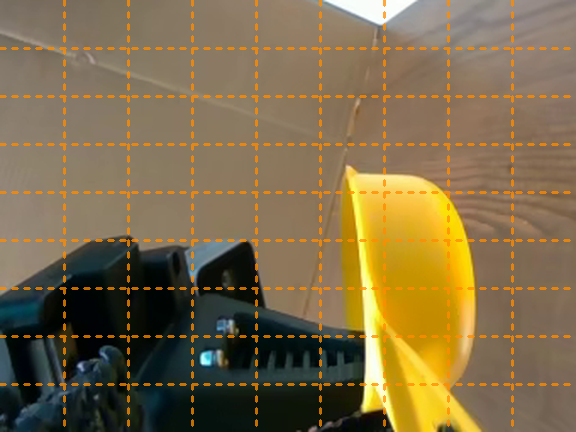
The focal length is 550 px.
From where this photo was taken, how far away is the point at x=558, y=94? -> Around 442mm
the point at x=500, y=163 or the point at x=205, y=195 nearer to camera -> The point at x=500, y=163
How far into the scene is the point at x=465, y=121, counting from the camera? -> Around 577mm
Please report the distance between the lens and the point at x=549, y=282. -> Around 399mm
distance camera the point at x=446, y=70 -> Around 653mm
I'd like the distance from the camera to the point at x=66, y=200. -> Around 821mm
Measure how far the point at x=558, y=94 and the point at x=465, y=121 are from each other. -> Around 141mm
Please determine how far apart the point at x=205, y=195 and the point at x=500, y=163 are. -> Around 487mm
